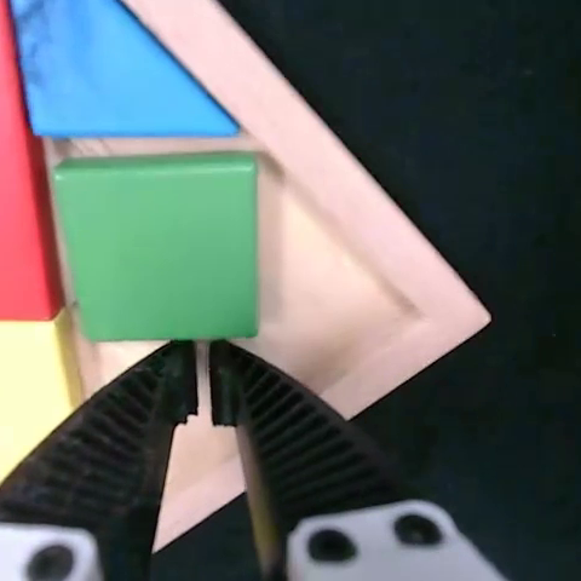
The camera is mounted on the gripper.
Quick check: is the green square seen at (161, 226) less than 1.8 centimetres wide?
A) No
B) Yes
A)
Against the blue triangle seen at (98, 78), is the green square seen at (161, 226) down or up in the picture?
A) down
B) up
A)
